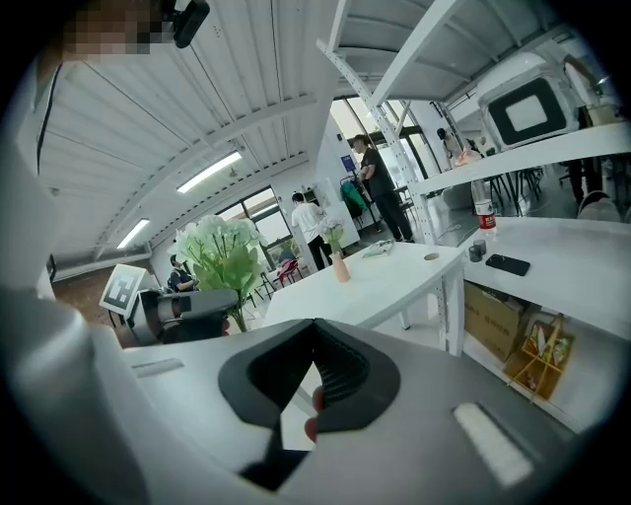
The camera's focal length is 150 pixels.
> Point column 381, row 293 — depth? Report lengths in centimeters. Roughly is fine.
46 cm
> What's the camera depth reading for point column 352, row 153? Report lengths in centimeters. Roughly is fine.
378 cm
> Pick the farther one: point column 221, row 140 or point column 393, row 133.
point column 221, row 140
